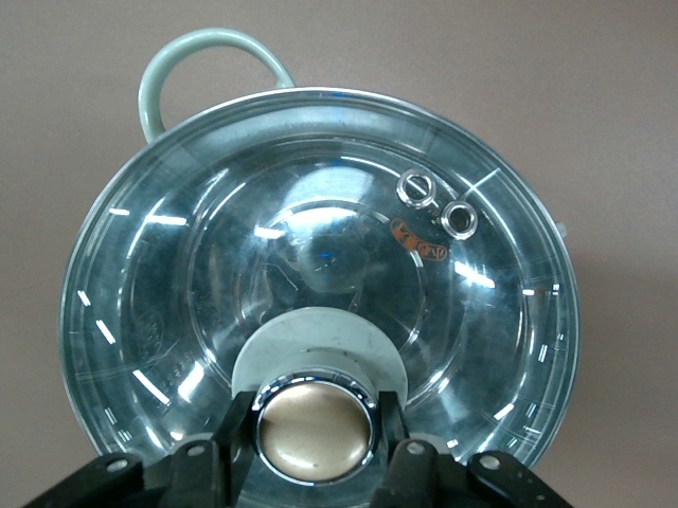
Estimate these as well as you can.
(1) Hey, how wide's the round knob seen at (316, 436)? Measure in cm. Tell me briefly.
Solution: 3.8 centimetres wide.
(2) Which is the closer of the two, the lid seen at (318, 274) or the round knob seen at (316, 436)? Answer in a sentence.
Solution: The closer one is the round knob.
